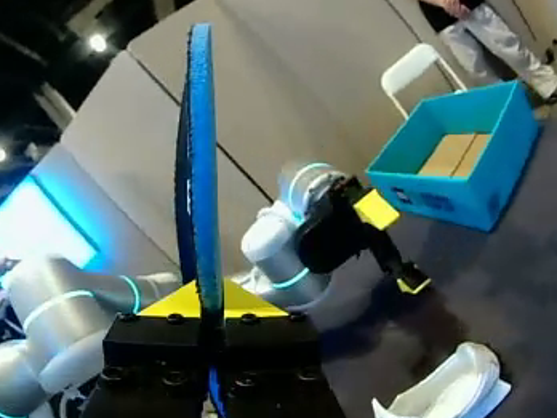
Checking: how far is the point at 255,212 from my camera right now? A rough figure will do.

184 centimeters

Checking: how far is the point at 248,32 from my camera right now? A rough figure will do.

183 centimeters

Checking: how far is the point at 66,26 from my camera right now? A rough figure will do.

390 centimeters

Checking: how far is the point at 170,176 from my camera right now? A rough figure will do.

181 centimeters

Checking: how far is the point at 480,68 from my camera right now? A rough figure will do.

166 centimeters

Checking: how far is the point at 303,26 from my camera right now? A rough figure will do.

183 centimeters

